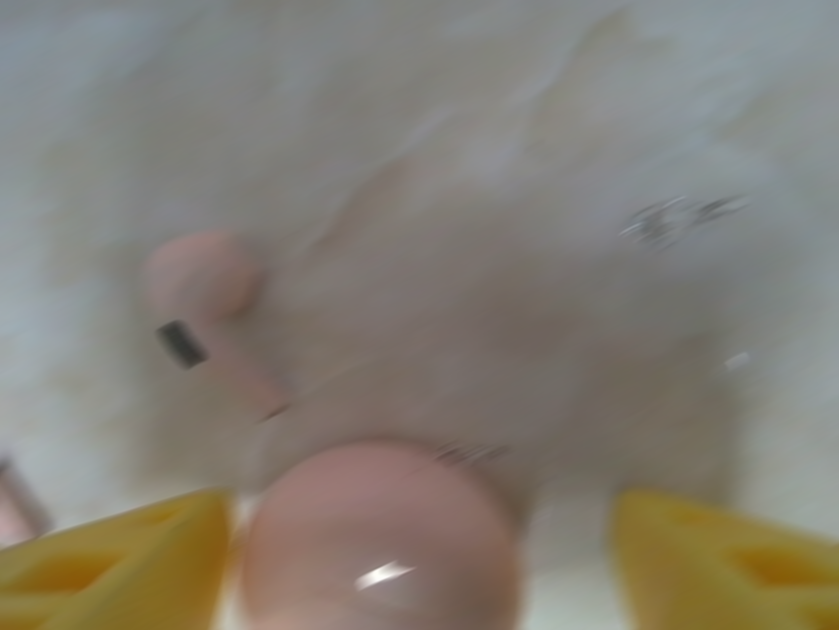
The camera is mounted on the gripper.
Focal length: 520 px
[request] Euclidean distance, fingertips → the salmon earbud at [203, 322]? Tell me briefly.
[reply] 2 inches away.
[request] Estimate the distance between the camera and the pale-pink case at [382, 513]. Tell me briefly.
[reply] 3 inches from the camera.
